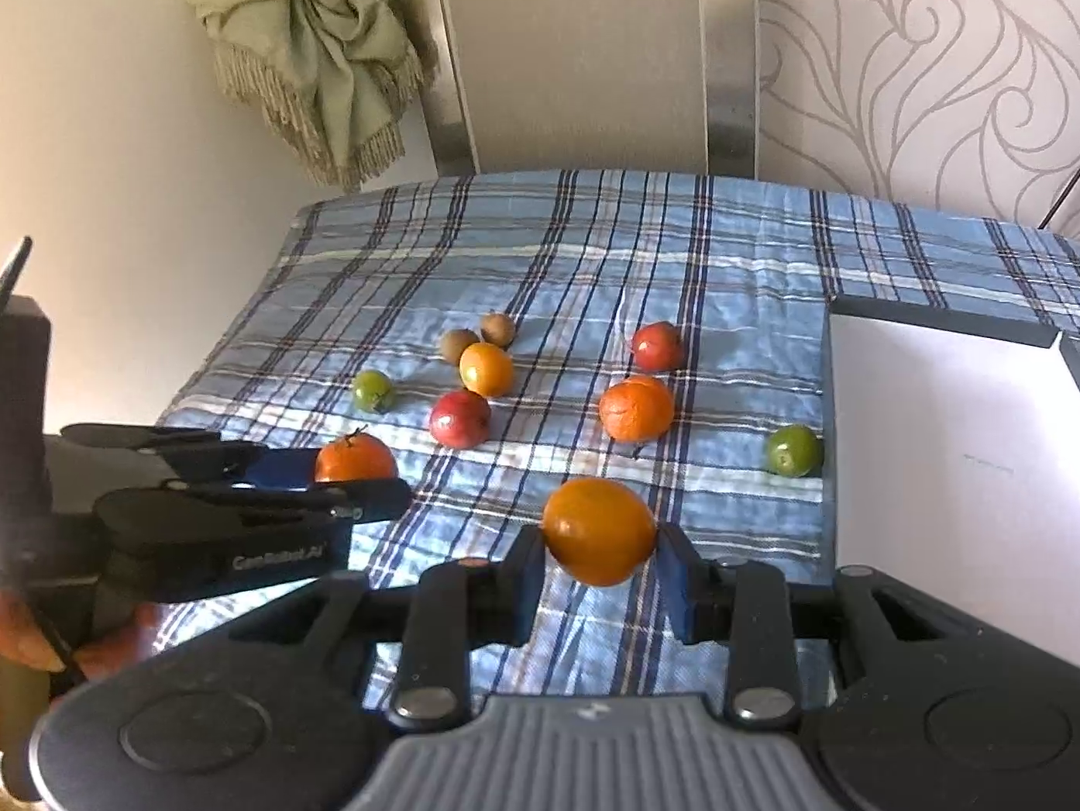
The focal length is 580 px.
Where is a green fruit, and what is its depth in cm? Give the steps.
Location: (796, 453)
Endpoints: (792, 425), (796, 477)
Size in the image = sqrt((796 - 792)^2 + (477 - 425)^2) = 52 px
True size ≈ 2.6 cm
Depth = focal length * true size / size in the image = 580 * 2.6 / 52 = 29.0 cm
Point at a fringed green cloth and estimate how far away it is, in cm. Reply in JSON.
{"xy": [297, 2], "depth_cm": 44.1}
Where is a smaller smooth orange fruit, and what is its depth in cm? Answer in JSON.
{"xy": [486, 370], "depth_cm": 33.7}
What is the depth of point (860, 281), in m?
0.411
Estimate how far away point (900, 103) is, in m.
0.524
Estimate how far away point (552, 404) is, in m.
0.340
